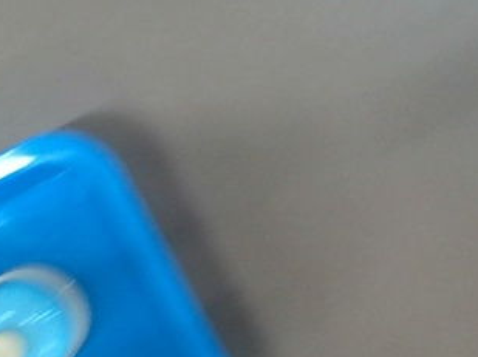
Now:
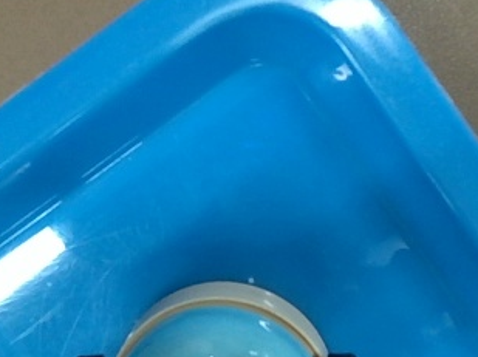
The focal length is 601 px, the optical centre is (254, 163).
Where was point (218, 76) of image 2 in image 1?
[55, 170]
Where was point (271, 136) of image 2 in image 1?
[81, 200]
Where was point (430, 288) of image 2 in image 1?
[151, 284]
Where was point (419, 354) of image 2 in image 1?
[143, 314]
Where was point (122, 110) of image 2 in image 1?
[2, 185]
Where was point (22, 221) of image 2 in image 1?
out of view
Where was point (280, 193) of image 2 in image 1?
[83, 227]
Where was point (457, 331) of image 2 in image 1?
[162, 306]
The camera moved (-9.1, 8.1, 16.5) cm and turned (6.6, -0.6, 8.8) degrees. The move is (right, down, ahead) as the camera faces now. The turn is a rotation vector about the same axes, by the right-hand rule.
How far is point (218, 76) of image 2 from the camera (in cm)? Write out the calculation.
Same point in image 1: (55, 170)
Lens distortion: small
Without the rotation = (55, 170) rotated by (-6.6, 0.6, -8.8) degrees = (69, 269)
Parallax in y = 269 - 76 = 193 px
Pixels from centre = 269 - 163 = 106 px
Depth = (focal length * move down - pixels from centre * move ahead) / parallax = (601 * 8.1 - 106 * 16.5) / 193 = (4868.1 - 1749) / 193 = 3119.1 / 193 = 16.2 cm
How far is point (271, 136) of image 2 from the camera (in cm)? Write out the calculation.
Same point in image 1: (81, 200)
Lens distortion: small
Without the rotation = (81, 200) rotated by (-6.6, 0.6, -8.8) degrees = (98, 296)
Parallax in x = 98 - 271 = -173 px
Pixels from centre = 98 - 254 = -156 px
Depth = (focal length * move right - pixels from centre * move ahead) / parallax = (601 * (-9.1) - (-156) * 16.5) / (-173) = (-5469.1 - (-2574)) / (-173) = -2895.1 / (-173) = 16.7 cm
